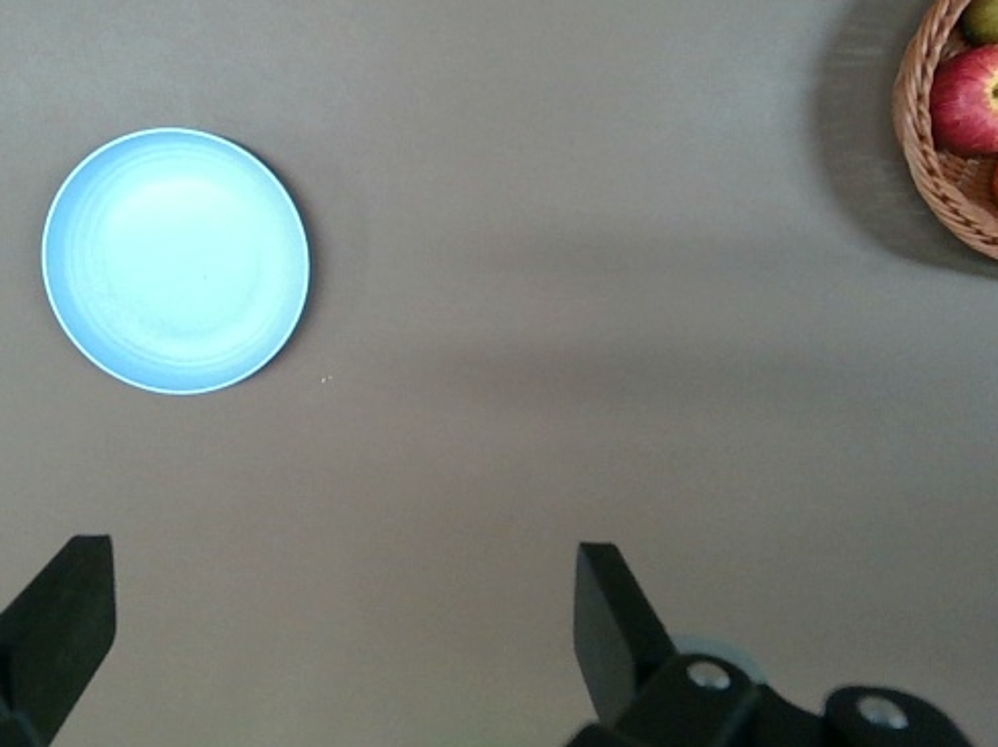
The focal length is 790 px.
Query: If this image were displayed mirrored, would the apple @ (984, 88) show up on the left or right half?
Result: Left.
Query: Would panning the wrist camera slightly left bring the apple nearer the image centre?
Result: No.
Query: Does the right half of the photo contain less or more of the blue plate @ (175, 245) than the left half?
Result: Less.
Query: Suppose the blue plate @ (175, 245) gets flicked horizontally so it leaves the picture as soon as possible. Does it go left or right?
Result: Left.
